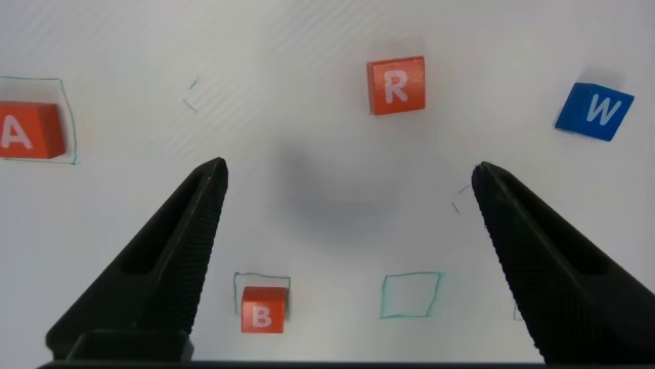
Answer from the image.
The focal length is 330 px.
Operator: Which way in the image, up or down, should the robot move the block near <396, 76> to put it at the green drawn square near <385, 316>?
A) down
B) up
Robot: A)
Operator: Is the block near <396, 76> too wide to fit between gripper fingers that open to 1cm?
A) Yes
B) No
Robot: A)
